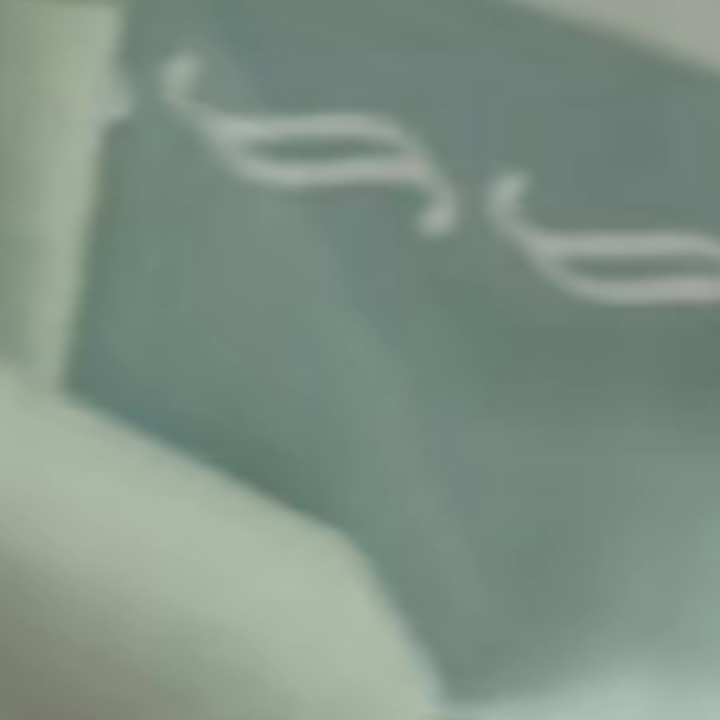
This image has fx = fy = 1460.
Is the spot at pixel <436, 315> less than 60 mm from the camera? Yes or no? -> No.
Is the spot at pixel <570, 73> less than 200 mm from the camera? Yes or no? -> Yes.
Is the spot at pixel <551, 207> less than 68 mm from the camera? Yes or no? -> No.
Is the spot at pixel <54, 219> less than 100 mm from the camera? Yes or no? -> No.
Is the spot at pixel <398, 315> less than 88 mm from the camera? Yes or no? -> No.
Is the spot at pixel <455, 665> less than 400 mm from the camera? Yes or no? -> Yes.
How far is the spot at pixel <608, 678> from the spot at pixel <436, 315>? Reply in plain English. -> The straight-line distance between the spot at pixel <608, 678> and the spot at pixel <436, 315> is 47 mm.
